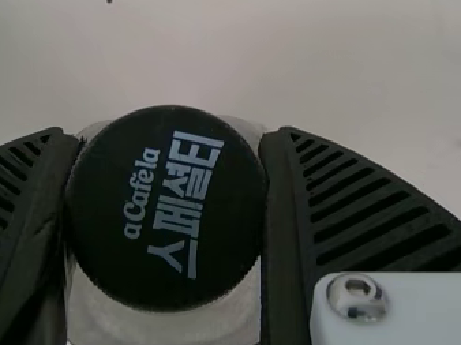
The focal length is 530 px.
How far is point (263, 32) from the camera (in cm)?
35.6
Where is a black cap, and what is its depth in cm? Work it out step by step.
Position in the image: (167, 188)
Opposite edges: (165, 107), (165, 310)
Size in pixels = 310 - 107 = 203 px
Actual size ~ 3.8 cm
Depth = focal length * actual size / size in pixels = 530 * 3.8 / 203 = 9.9 cm
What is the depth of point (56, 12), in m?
0.35
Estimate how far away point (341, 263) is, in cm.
8.1
